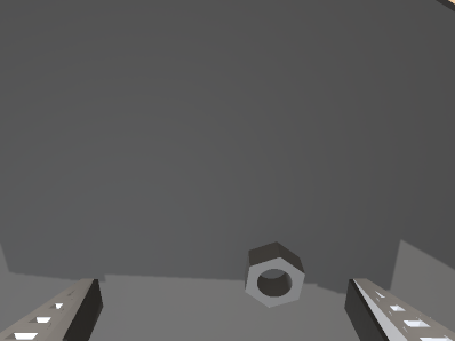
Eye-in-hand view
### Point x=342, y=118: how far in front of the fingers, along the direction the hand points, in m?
0.006 m

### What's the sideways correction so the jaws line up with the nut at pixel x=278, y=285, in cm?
right: 1.8 cm

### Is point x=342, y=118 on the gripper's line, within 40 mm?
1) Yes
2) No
2

